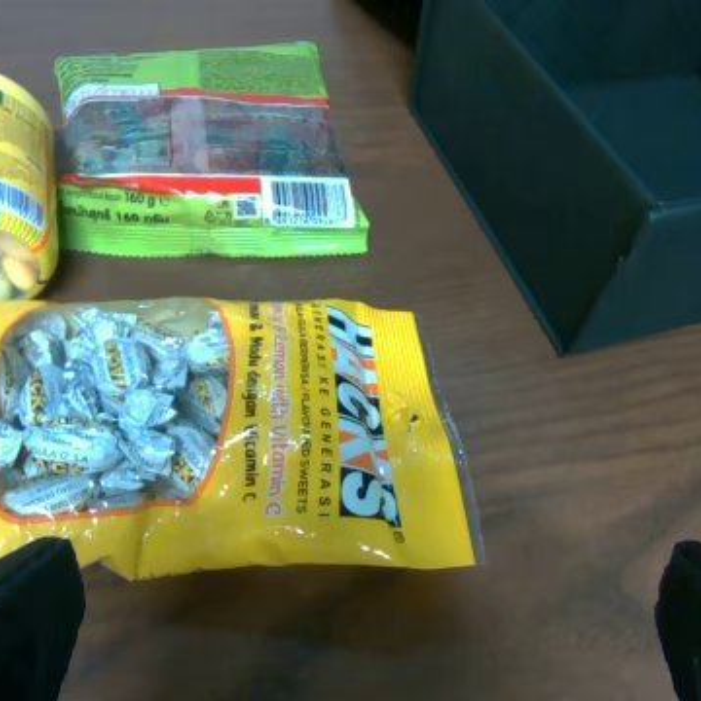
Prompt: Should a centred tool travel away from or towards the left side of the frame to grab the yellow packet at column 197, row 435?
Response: towards

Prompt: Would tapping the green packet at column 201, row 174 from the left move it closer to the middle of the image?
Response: yes

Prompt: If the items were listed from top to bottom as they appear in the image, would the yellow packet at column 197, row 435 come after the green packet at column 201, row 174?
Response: yes

